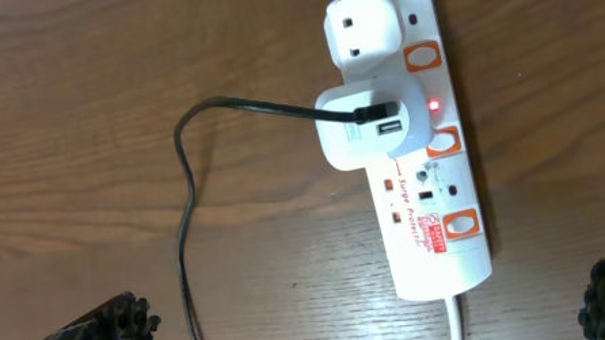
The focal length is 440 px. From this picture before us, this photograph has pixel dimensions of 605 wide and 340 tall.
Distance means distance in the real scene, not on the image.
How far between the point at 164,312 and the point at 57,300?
5.23 inches

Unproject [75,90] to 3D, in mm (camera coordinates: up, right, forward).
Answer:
(72, -201, 411)

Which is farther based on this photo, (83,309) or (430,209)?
(83,309)

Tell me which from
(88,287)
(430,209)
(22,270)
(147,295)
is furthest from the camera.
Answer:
(22,270)

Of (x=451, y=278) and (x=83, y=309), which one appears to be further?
(x=83, y=309)

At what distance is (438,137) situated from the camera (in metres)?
0.268

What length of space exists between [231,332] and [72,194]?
19.9 centimetres

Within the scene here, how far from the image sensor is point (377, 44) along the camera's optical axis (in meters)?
0.266

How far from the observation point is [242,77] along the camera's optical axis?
1.123 ft

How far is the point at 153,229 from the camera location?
405 mm

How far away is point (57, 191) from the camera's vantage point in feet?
1.458

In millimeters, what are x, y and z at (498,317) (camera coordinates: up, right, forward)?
(-104, 138, 298)

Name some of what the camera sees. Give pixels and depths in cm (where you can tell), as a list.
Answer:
- small red light [434,104]: 26.4 cm
- socket [421,186]: 27.6 cm
- white adapter [356,132]

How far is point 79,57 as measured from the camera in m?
0.402

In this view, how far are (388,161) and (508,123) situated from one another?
3.21 inches

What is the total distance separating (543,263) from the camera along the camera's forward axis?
11.02 inches

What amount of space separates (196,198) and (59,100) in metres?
0.163

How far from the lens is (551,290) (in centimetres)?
28.1
